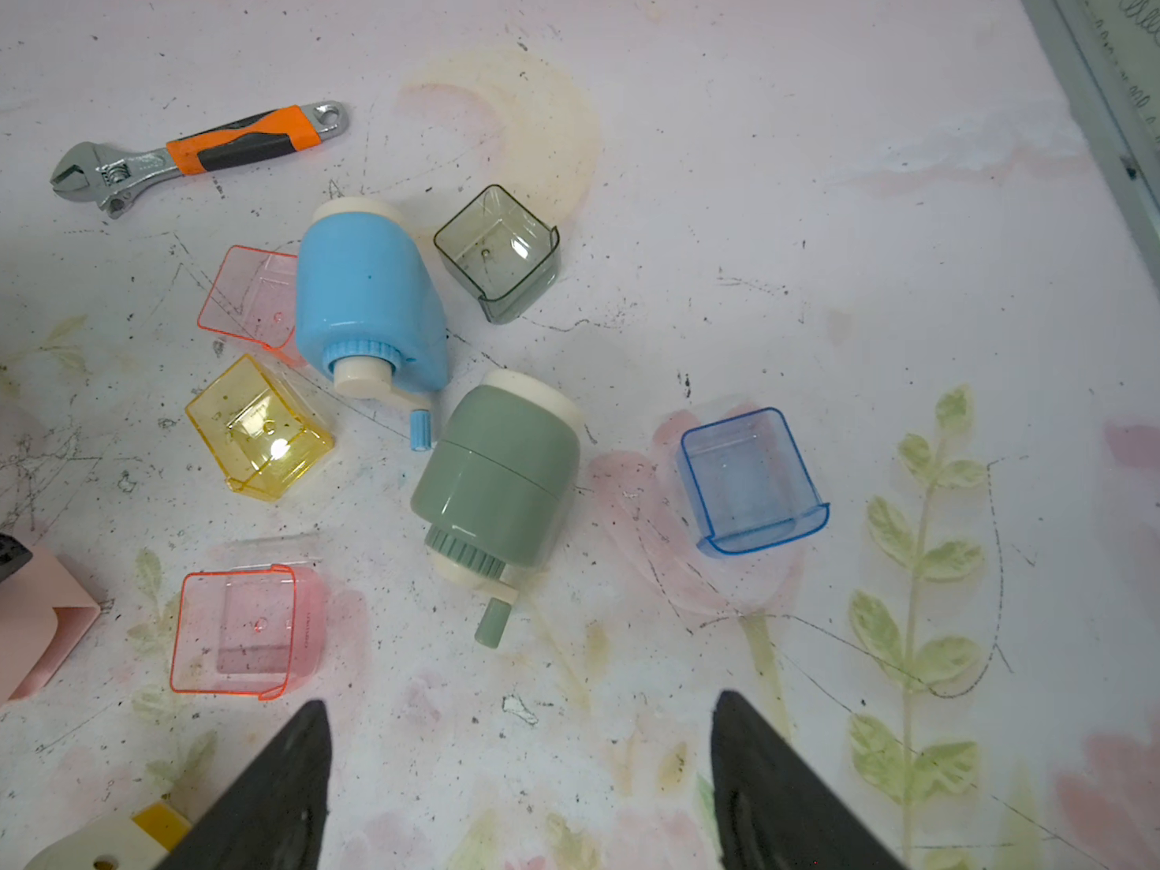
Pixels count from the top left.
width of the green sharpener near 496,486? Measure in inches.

Around 2.3 inches

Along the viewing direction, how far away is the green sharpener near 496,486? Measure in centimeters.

Around 19.9 centimeters

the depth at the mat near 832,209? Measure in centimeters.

Around 30.7 centimeters

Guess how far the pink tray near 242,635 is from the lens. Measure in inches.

Around 10.9 inches

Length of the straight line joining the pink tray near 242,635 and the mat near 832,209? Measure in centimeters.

Around 39.4 centimeters

